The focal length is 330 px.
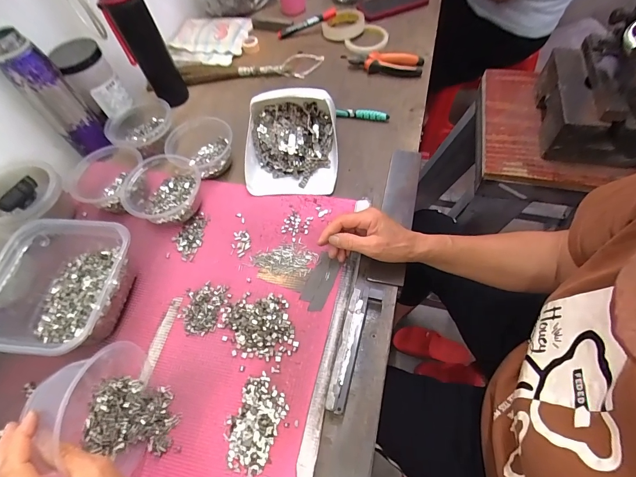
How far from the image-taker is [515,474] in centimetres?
32.5

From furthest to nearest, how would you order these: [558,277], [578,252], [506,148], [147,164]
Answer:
[506,148] > [147,164] > [558,277] > [578,252]

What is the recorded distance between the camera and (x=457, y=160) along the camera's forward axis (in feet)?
3.067

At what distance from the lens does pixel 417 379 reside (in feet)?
2.038

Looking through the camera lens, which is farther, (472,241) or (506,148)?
(506,148)

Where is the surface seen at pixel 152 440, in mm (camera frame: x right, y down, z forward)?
(-188, 229, 373)

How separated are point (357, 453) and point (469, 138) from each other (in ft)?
2.536

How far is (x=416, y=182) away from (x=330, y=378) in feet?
1.079

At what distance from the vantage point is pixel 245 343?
0.419m

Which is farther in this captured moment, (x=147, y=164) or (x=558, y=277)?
(x=147, y=164)

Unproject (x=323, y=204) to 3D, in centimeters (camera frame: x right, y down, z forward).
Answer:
(0.8, -5.4, 52.3)

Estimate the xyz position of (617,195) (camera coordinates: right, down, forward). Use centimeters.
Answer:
(30.9, -4.4, 34.1)

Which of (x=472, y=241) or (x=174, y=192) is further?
(x=174, y=192)

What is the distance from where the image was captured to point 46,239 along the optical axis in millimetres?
468

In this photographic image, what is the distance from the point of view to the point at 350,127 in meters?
0.609

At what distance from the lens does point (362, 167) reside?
566 millimetres

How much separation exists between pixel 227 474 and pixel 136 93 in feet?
2.461

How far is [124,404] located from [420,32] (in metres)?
0.936

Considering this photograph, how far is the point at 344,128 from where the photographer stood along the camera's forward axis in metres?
0.603

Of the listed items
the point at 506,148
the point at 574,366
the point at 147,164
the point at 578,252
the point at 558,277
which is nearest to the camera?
the point at 574,366

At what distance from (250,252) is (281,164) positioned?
163mm

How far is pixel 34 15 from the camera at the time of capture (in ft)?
1.872

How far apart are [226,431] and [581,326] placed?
379 millimetres
